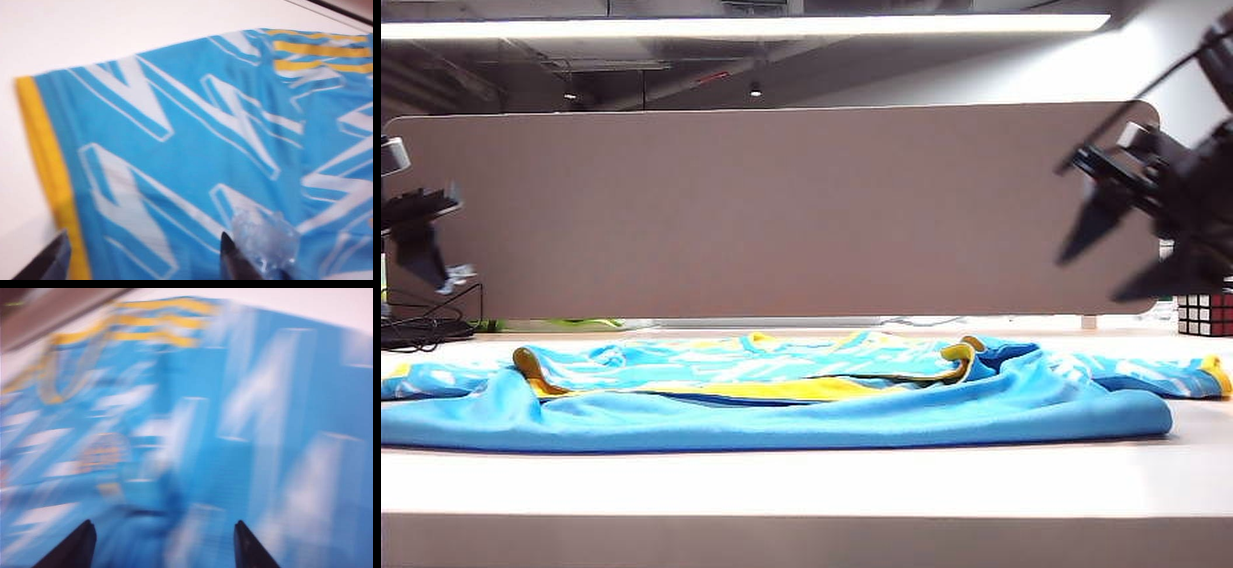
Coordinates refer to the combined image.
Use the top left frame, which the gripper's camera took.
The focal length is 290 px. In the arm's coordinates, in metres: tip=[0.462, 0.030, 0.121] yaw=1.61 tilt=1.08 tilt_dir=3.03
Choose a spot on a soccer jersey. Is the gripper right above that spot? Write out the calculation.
Soccer jersey: pixel (48, 163)
Going straight down, the gripper lands at: (109, 271)
Gap right in the picture ~ -0.047 m
Gap up in the picture ~ 0.057 m
Picture right, in the arm's axes = (cos(yaw), sin(yaw)) = (cos(1.61), sin(1.61)) = (-0.039, 0.999)
Picture up, in the arm's axes = (-sin(yaw), cos(yaw)) = (-0.999, -0.039)
Move = gap right * picture right + gap up * picture up = -0.047 * (-0.039, 0.999) + 0.057 * (-0.999, -0.039) = (-0.055, -0.049) m
New position = tip + move = (0.462, 0.030) + (-0.055, -0.049) = (0.407, -0.019) m
Length of the move = sqrt((-0.055)**2 + (-0.049)**2) = 0.074 m
Lined up (within 0.02 m)? 0.074 >= 0.02, so no
